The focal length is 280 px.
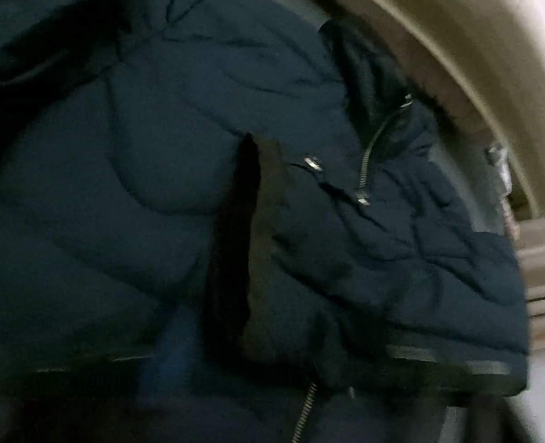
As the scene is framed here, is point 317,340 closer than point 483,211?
Yes

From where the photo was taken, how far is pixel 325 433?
12.2 cm

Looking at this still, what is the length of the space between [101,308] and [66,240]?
0.096ft

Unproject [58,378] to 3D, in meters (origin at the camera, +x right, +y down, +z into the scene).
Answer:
(-0.084, 0.061, 0.070)

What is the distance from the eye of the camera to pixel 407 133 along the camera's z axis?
204mm

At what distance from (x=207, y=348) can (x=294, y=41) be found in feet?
0.645

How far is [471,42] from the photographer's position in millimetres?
270

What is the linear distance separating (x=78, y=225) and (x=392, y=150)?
21.5cm

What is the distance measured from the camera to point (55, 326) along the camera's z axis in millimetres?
73

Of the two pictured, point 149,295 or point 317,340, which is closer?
point 149,295

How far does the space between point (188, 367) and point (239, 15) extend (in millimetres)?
199

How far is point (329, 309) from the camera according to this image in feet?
0.443

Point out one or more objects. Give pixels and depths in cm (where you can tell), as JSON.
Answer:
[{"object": "zipper", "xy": [368, 157]}, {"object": "beige padded headboard", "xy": [471, 22]}, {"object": "dark navy puffer jacket", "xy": [161, 198], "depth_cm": 10.5}]

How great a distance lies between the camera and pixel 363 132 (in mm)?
195

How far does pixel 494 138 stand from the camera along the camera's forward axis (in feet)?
1.383

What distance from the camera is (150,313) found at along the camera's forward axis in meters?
0.098

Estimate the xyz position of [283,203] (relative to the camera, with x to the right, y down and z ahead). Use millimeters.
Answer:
(5, -8, 125)

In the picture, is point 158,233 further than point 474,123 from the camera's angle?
No
